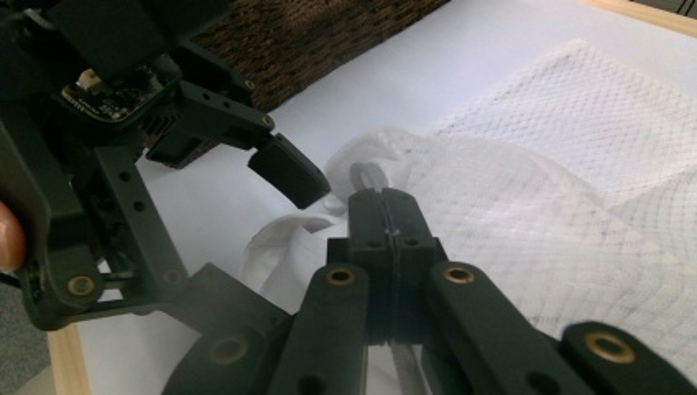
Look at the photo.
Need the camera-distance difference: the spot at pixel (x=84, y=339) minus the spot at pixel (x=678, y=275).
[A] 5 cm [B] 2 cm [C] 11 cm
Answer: [A] 5 cm
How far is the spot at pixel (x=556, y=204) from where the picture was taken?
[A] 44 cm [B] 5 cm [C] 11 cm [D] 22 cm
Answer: [D] 22 cm
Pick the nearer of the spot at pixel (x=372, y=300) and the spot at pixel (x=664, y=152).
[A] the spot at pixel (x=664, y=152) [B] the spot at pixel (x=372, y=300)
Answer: [B] the spot at pixel (x=372, y=300)
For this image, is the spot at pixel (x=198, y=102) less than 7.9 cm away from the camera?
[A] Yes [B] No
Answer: [B] No
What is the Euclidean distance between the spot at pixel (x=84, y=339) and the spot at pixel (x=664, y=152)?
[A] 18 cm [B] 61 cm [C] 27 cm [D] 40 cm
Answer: [D] 40 cm
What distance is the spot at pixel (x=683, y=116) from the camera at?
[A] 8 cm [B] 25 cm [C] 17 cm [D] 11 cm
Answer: [B] 25 cm
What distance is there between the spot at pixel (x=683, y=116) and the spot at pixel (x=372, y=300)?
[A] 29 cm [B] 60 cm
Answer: [A] 29 cm
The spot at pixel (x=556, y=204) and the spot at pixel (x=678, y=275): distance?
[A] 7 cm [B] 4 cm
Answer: [A] 7 cm
